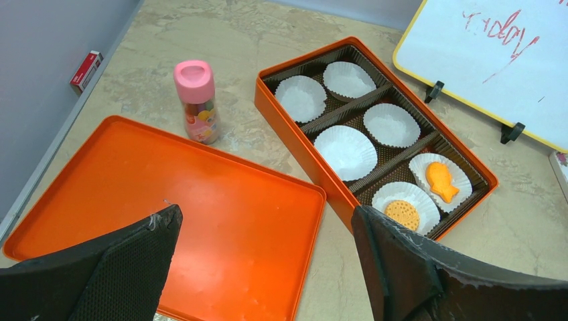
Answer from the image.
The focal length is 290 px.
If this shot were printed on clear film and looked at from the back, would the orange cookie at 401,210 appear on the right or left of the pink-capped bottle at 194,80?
left
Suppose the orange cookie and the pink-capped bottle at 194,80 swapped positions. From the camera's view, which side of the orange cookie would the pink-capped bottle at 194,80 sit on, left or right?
right
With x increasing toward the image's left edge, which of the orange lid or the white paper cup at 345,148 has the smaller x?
the white paper cup
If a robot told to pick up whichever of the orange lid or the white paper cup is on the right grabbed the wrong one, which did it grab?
the orange lid
